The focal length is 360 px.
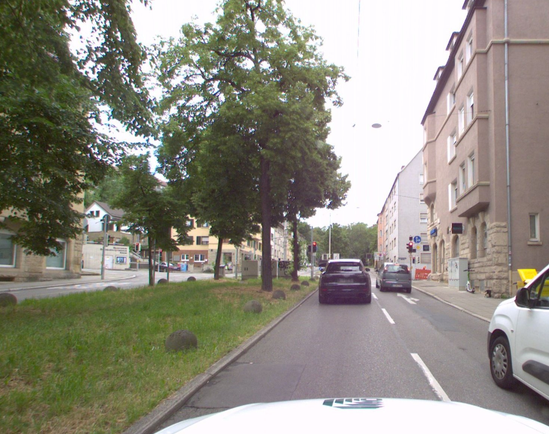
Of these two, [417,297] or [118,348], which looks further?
[417,297]

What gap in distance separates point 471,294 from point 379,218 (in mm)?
62194

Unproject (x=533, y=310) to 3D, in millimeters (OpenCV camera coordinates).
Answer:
(2823, 985, 3418)

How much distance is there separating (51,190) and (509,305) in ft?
36.9

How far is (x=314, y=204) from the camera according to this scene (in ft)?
55.8

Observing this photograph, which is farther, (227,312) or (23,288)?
(23,288)

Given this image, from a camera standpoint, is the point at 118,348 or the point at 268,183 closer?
the point at 118,348

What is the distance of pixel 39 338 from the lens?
6251 mm

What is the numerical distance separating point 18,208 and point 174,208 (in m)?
6.87

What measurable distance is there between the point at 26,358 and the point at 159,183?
12.2m

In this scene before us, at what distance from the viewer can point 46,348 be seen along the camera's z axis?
18.3 feet

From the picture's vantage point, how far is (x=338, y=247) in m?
73.2

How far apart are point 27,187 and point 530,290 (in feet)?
30.7

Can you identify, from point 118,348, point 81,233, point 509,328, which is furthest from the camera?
point 81,233

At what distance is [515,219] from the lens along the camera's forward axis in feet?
47.9

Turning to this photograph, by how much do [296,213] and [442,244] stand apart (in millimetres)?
11897

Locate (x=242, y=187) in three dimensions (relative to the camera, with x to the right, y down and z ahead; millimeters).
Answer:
(-1165, -1156, 16073)

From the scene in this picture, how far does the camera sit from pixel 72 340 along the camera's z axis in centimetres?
585

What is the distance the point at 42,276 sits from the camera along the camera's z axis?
81.2 feet

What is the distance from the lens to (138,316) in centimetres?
807

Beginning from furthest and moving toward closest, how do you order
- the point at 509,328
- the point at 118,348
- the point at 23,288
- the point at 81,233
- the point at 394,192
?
the point at 394,192 → the point at 23,288 → the point at 81,233 → the point at 118,348 → the point at 509,328

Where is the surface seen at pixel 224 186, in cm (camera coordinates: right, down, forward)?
(-186, -115, 1567)

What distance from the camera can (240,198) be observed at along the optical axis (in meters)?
16.3
